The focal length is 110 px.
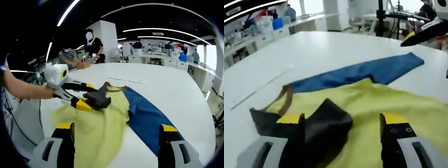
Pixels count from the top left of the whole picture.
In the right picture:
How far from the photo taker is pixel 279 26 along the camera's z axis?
1919 mm

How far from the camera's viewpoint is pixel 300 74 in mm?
331

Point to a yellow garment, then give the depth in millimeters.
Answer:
(409, 117), 162 millimeters

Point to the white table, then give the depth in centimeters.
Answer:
[327, 50], 45.7 centimeters

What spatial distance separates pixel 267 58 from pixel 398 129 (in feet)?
2.01

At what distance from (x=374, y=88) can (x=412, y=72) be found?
16.0cm

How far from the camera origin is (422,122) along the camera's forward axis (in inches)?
5.68

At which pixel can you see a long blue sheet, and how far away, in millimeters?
[378,70], 291 millimeters

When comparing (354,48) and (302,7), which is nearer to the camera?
(354,48)

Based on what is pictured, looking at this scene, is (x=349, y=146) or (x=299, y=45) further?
(x=299, y=45)

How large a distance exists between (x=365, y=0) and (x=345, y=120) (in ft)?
15.68

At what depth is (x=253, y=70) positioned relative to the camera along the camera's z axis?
0.41 metres

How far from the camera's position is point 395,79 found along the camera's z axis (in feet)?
0.83

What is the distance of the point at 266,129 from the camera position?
16.1 cm

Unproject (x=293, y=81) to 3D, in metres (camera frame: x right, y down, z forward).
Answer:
(-0.125, -0.005, 0.306)

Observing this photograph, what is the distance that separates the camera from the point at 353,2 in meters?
3.66

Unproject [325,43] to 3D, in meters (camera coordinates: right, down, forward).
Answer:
(-0.056, -0.204, 0.531)

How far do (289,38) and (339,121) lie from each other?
0.83m

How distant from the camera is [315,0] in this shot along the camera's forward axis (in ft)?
13.13

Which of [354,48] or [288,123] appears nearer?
[288,123]
